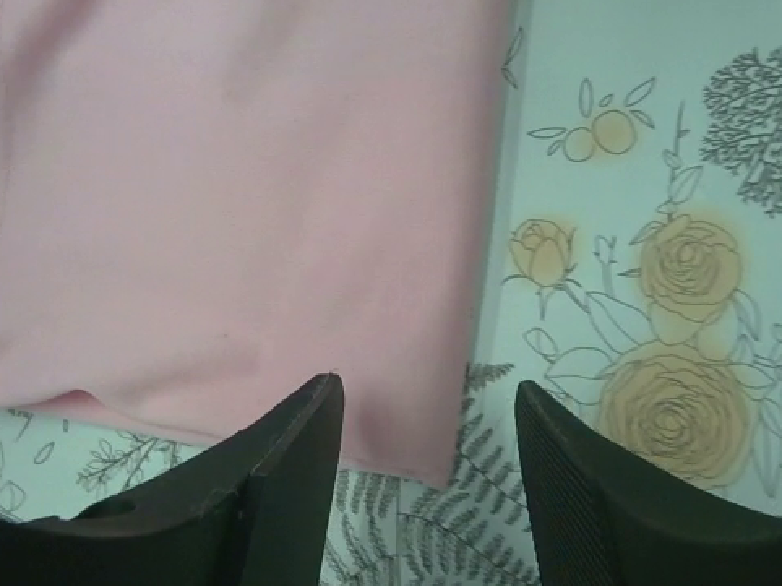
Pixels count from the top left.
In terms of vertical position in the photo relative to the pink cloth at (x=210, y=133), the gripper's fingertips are further down.
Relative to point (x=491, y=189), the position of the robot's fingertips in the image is lower.
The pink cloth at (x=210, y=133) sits 4 in from the gripper's fingertips.
